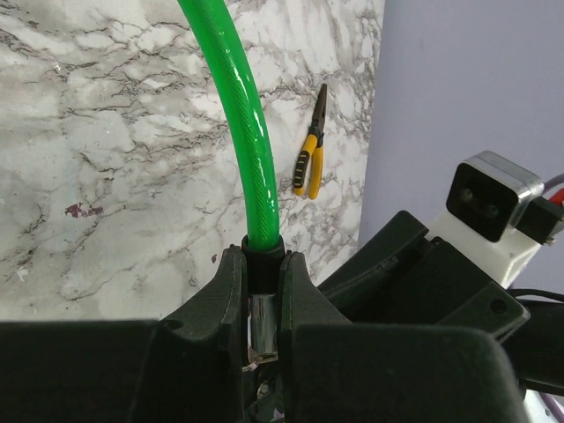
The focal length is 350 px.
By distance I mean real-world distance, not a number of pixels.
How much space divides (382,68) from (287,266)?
680 millimetres

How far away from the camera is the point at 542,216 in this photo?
0.185m

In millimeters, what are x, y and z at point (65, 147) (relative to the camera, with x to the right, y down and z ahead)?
(-137, -43, 213)

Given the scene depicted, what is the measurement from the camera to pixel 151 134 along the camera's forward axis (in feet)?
0.869

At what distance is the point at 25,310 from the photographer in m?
0.210

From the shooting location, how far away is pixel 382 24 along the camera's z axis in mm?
676

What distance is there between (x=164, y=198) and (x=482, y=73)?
1.971ft

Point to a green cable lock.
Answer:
(243, 115)

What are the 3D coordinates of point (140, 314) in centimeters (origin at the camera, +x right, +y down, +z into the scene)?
(-12.0, 8.2, 28.5)

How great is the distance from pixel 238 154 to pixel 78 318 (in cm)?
19.8

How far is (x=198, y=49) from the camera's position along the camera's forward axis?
0.290 meters

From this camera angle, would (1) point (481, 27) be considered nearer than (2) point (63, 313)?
No

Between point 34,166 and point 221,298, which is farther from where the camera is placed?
point 34,166

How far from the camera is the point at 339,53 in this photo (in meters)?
0.521

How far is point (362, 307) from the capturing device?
218 millimetres

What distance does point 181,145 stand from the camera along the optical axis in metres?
0.291

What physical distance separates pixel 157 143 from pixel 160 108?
27 mm

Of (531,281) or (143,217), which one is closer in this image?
(143,217)
